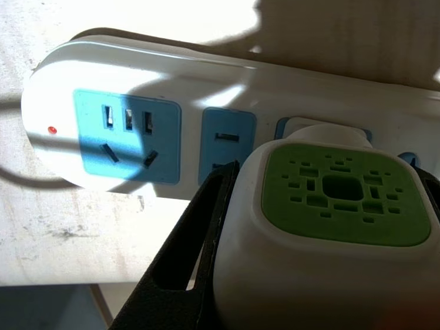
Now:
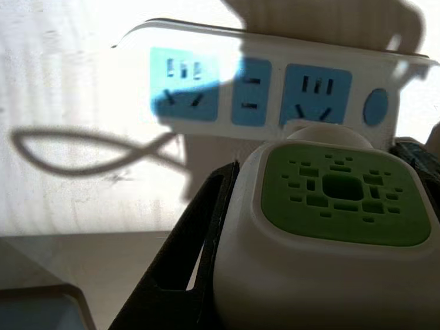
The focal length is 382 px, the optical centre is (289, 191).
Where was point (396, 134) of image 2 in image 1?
hidden
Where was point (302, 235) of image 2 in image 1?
on the gripper
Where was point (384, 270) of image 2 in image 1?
on the gripper
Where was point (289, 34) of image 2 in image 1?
[280, 61]
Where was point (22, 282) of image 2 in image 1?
hidden
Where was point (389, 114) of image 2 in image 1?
hidden
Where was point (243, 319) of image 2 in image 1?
on the gripper
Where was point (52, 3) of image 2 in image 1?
out of view
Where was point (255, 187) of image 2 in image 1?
on the gripper
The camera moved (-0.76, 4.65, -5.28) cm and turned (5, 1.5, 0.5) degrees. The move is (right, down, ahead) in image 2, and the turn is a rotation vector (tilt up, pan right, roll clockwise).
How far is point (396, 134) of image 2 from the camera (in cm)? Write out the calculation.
In image 1: hidden, so can't triangulate
Depth by eye ≈ 21.1 cm
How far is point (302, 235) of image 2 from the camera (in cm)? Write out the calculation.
In image 1: it moves with the camera, so can't triangulate
Depth by eye ≈ 7.5 cm
